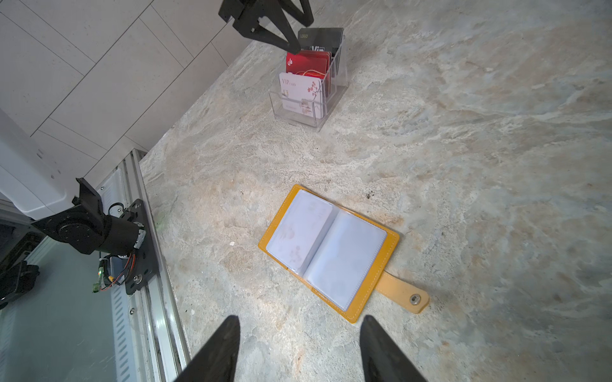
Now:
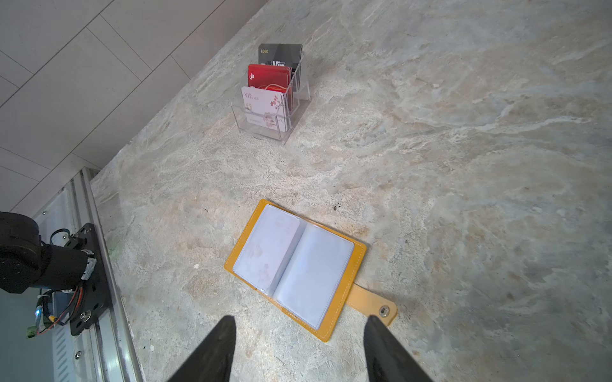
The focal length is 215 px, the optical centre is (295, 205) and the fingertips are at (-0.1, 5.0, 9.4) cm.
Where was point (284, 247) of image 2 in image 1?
[315, 232]
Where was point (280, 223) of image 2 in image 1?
[313, 208]
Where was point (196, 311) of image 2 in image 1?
[231, 283]
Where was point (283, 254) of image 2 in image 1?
[315, 238]
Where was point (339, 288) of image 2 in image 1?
[369, 274]
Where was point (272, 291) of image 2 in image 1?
[302, 272]
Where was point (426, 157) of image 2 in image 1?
[471, 147]
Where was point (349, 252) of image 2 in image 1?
[381, 240]
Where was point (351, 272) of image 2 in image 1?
[382, 260]
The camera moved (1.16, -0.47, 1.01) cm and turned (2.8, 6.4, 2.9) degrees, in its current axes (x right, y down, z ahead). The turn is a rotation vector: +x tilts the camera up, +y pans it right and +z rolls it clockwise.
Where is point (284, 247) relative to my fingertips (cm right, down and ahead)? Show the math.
Match in image 1: (315, 232)
Lens distortion: small
Without the rotation = (315, 232) rotated by (-2.8, -6.4, -2.9) degrees = (293, 242)
Shift in x = 293 - 284 = 9 px, too small to triangulate
Depth ~ 27.0 cm
Right of the camera ~ -1.4 cm
Down from the camera ~ 5.0 cm
From the fingertips = (right, down, depth) - fingertips = (-1.4, 5.0, 27.0) - (-0.1, 5.0, 9.4) = (-1.3, 0.0, 17.6) cm
Would closing now pinch that exact spot? no
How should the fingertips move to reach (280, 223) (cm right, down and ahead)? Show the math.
Match in image 1: (313, 208)
Lens distortion: small
Without the rotation = (313, 208) rotated by (-2.8, -6.4, -2.9) degrees = (289, 218)
Shift in x = 289 - 280 = 9 px, too small to triangulate
Depth ~ 28.4 cm
Right of the camera = (x - centre x) * depth / focal length = (280 - 295) * 28.4 / 215 = -2.0 cm
Down from the camera = (y - centre y) * depth / focal length = (223 - 205) * 28.4 / 215 = 2.4 cm
From the fingertips = (right, down, depth) - fingertips = (-2.0, 2.4, 28.4) - (-0.1, 5.0, 9.4) = (-1.9, -2.6, 19.0) cm
Would closing now pinch that exact spot? no
